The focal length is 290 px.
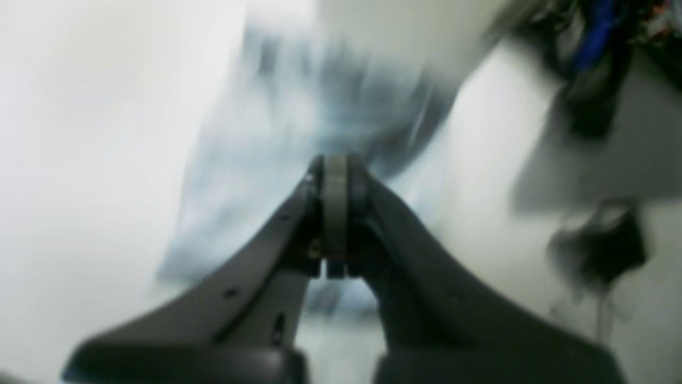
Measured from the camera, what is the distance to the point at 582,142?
28.7 cm

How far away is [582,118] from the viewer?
0.955 feet

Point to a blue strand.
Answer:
(596, 53)
